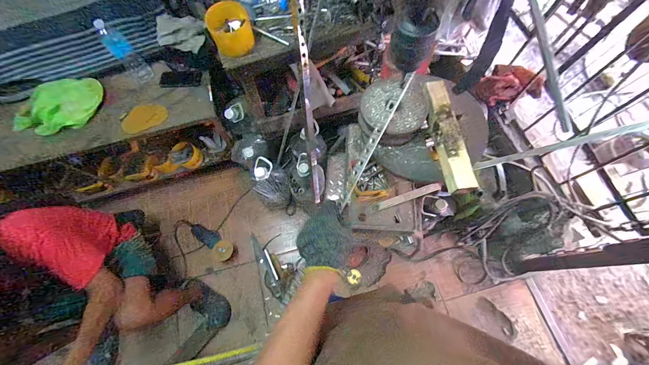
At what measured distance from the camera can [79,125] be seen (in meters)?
0.998

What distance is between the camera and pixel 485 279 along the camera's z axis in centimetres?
125.8

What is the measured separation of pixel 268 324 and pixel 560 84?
1.430 metres

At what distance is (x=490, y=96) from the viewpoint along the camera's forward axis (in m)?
1.034

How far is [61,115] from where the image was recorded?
96.9 centimetres

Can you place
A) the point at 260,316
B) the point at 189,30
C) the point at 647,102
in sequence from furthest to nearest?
1. the point at 260,316
2. the point at 189,30
3. the point at 647,102

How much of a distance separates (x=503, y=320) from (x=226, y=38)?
1.524 m

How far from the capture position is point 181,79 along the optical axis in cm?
115.8

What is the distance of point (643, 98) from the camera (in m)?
0.722

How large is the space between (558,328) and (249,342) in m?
1.363

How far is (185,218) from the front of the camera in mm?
1363

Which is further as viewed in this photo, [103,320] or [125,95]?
[125,95]

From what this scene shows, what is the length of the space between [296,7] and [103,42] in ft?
2.452

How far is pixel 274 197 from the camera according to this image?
1.343 m

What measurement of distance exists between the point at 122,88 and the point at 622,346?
7.802ft

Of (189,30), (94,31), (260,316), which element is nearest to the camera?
(94,31)

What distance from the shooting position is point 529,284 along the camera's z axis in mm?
1253

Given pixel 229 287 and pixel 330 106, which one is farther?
pixel 229 287

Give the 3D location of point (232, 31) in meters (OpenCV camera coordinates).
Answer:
(-0.253, -0.416, 0.751)

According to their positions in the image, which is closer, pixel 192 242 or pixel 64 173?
pixel 64 173

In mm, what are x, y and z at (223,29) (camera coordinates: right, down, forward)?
(-272, -414, 739)

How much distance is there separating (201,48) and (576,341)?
2.060 m

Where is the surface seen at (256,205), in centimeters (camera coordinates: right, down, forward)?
(-34.3, 11.9, 138.5)
